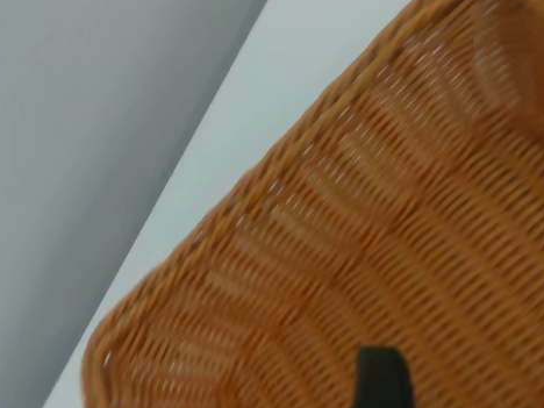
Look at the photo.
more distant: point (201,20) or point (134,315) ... Point (201,20).
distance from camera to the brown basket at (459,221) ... 0.384 m.
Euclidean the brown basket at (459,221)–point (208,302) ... 0.144 m.
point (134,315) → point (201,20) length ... 0.263 m.
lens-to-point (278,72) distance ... 0.475 m.
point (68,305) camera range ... 0.571 m.
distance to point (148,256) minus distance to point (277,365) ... 0.086 m.
